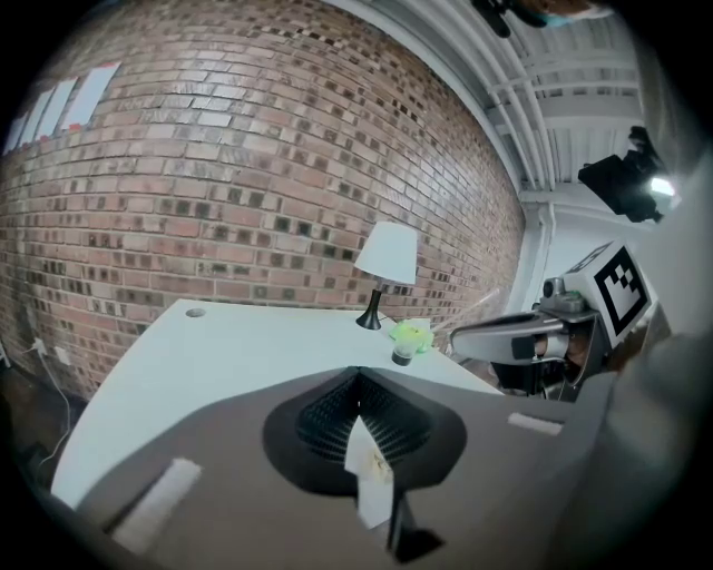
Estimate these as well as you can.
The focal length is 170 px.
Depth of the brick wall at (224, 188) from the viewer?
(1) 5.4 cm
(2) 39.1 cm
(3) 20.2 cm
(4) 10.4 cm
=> 2
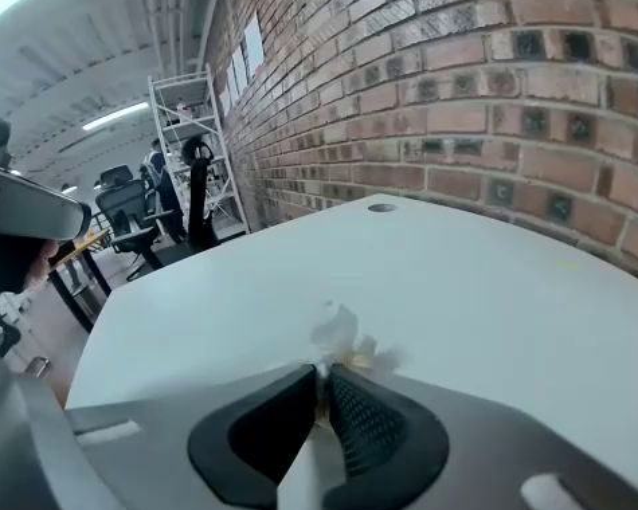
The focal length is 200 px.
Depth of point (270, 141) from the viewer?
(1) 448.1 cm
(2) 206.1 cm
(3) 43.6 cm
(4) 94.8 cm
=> 4
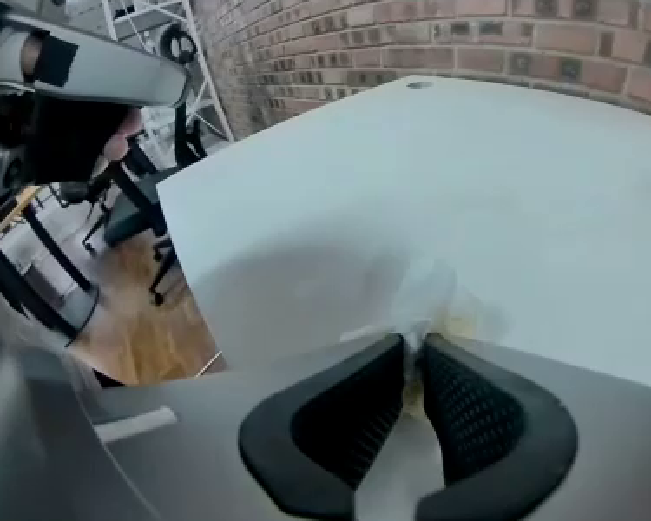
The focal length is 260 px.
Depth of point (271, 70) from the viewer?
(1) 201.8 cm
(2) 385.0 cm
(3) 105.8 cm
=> 3
